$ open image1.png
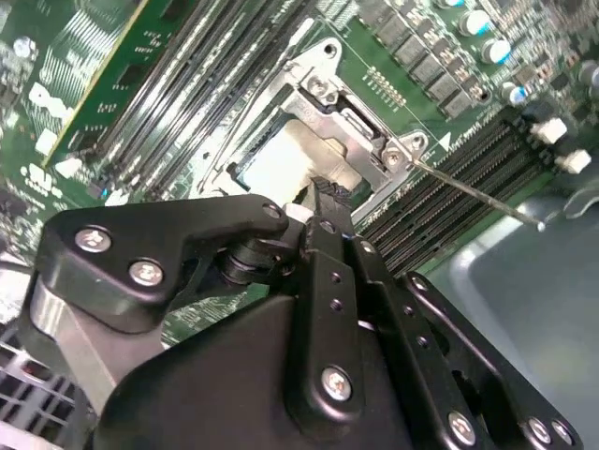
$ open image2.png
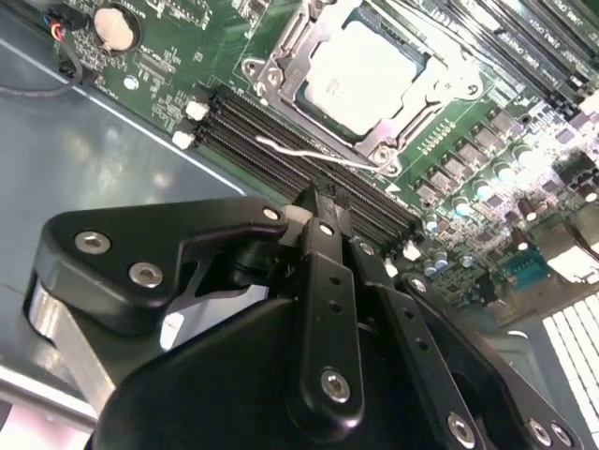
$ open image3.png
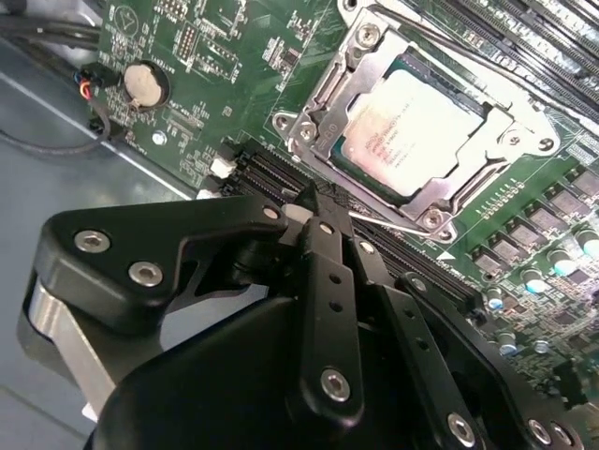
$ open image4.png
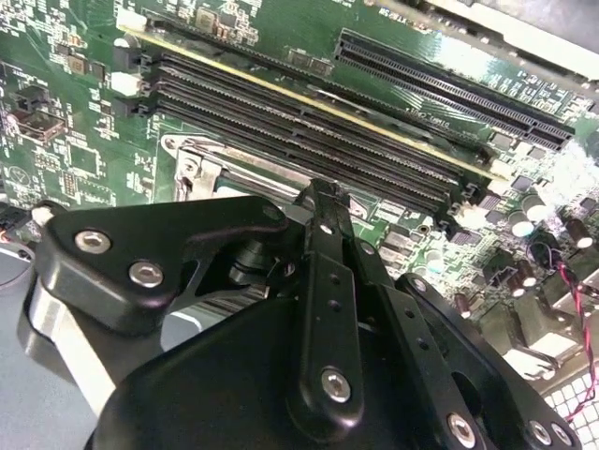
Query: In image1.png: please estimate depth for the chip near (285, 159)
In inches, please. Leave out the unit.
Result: 6.5
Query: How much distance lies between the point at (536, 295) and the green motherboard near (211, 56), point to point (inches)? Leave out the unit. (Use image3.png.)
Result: 7.5
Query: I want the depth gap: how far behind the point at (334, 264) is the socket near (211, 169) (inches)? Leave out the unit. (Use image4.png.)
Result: 2.9
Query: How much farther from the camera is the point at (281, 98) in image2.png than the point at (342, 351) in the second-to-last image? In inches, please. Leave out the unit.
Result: 4.7
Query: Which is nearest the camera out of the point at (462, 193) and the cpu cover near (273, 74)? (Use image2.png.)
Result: cpu cover near (273, 74)
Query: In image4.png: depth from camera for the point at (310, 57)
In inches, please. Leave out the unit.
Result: 5.5
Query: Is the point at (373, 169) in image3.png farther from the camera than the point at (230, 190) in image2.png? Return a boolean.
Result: False
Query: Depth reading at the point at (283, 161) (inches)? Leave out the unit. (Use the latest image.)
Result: 6.5
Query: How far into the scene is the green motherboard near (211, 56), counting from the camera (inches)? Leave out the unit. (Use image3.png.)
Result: 6.5
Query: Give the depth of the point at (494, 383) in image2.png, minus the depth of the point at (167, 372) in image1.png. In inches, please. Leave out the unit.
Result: 1.2
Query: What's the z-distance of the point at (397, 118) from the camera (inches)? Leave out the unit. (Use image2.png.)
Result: 7.3
